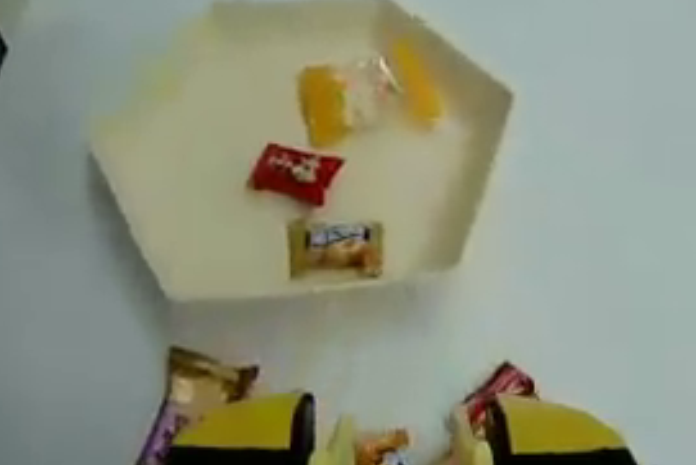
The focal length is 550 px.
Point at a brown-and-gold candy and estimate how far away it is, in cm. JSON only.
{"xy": [335, 250], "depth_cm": 23.6}
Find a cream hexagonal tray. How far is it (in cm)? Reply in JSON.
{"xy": [181, 263], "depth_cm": 23.1}
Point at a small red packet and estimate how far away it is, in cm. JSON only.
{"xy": [296, 173], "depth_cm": 25.4}
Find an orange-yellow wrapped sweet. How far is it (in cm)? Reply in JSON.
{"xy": [360, 91], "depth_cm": 28.9}
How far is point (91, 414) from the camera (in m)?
0.18
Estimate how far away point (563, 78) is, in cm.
35.1
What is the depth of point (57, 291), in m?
0.22
